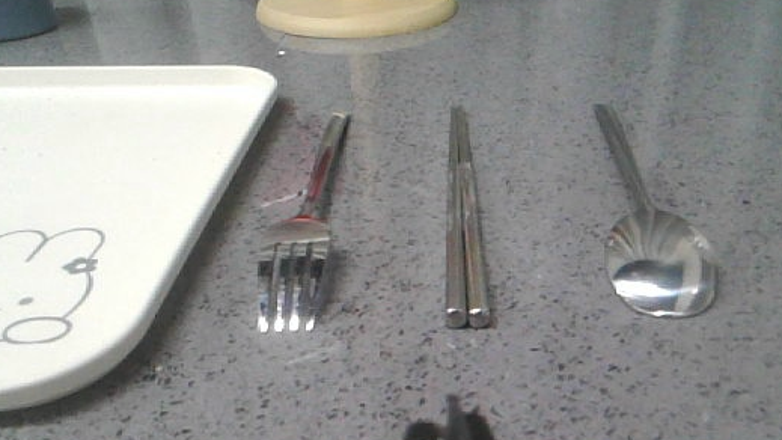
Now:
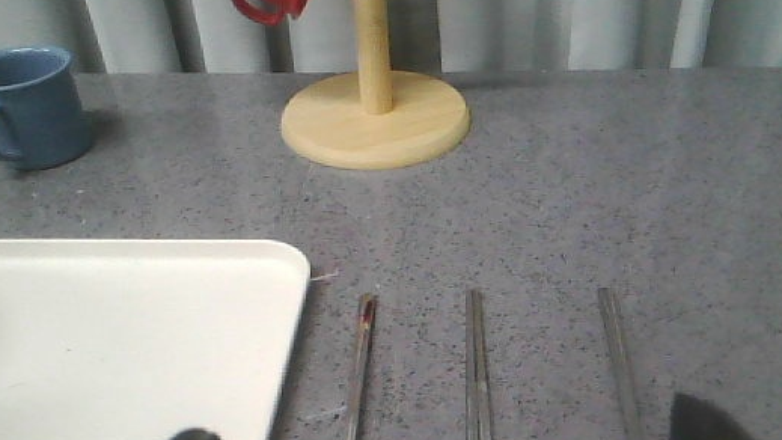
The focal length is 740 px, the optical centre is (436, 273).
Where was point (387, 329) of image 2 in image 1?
[362, 136]
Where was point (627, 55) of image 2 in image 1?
out of view
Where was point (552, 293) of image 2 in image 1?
[543, 110]
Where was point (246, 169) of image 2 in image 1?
[217, 39]
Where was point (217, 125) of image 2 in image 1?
[190, 14]
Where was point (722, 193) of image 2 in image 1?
[723, 47]
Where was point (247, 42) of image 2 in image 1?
out of view
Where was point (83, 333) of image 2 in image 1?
[22, 139]
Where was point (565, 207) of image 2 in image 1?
[557, 57]
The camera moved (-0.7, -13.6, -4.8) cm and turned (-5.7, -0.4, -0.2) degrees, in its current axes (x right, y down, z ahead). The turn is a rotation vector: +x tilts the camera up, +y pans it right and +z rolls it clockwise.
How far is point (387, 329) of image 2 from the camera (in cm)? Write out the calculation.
In image 1: (362, 136)
Lens distortion: small
Corrected for the turn = (362, 136) rotated by (5.7, 0.4, 0.2) degrees = (366, 58)
Disparity in y = 58 - 329 = -271 px
Pixels from centre = 58 - 273 = -215 px
Depth = (focal length * move down - pixels from centre * move ahead) / disparity = (740 * (-13.6) - (-215) * (-4.8)) / (-271) = (-10064 - 1032) / (-271) = -11096 / (-271) = 40.9 cm
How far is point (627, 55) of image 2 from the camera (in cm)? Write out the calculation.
In image 1: out of view, so can't triangulate
Depth by eye ≈ 66.8 cm
